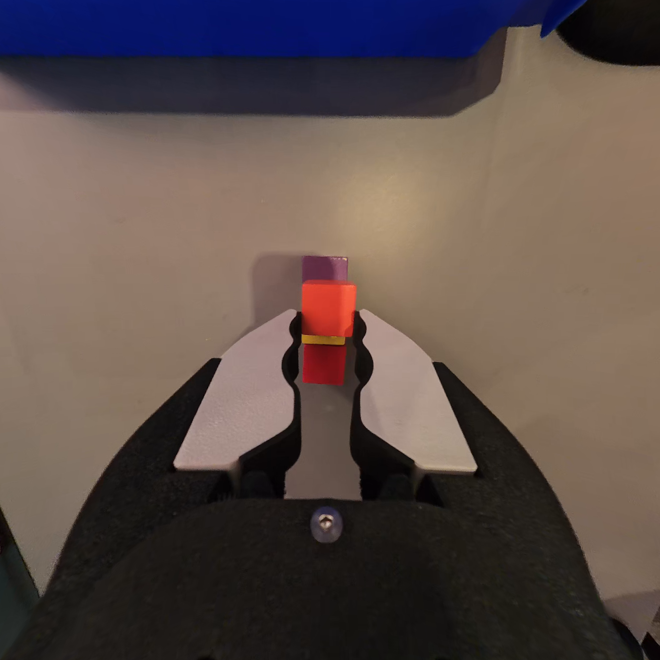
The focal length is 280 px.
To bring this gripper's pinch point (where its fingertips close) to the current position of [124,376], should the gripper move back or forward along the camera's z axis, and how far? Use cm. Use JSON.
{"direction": "forward", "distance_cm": 5.4}

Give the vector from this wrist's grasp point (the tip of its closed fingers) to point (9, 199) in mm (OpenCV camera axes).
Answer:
(-192, -71, 22)

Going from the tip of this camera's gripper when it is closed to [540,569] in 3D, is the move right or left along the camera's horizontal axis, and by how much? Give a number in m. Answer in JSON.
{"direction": "right", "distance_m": 0.037}

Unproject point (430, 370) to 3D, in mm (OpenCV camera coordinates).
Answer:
(33, 13, 91)

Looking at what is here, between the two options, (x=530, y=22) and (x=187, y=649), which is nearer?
(x=187, y=649)

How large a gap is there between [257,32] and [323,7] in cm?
3.4

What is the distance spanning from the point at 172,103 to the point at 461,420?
0.675 ft

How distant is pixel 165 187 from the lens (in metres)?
0.163

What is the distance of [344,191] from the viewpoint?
6.35 inches

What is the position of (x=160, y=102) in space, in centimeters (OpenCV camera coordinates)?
(-9.3, -12.4, 15.1)

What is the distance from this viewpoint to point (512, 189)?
159 millimetres

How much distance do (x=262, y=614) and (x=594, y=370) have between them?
24.1 centimetres

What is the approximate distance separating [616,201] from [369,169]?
0.468 ft

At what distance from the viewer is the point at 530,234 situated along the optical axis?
16.5cm

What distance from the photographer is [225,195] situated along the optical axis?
163 millimetres

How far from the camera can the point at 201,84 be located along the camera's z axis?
148 millimetres

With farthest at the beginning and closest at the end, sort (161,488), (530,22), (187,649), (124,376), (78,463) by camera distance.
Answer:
(78,463)
(124,376)
(530,22)
(161,488)
(187,649)

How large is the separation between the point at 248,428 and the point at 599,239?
0.219 meters

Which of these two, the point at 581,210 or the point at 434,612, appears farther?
the point at 581,210

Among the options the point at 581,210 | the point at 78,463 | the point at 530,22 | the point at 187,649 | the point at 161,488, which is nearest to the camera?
the point at 187,649

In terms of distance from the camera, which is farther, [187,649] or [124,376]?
[124,376]

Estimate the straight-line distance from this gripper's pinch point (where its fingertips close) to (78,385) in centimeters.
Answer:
19.6

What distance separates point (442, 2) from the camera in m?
0.104

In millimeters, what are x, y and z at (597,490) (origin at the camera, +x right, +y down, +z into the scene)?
(208, 124, 215)

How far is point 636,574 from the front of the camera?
0.239 metres

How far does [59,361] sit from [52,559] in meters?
0.204

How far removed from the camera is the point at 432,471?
0.204ft
